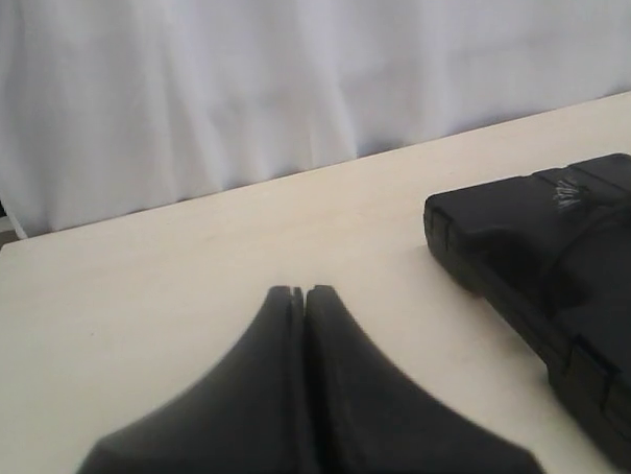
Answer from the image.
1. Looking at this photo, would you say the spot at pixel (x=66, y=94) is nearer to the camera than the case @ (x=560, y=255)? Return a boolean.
False
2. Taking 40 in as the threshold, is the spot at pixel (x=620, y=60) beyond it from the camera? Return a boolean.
False
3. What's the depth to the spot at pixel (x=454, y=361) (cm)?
37.2 cm.
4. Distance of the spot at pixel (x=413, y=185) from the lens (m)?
0.624 m.
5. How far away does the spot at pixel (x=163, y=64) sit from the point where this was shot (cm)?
57.5 cm.
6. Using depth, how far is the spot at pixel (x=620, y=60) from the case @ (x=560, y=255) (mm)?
578 mm.
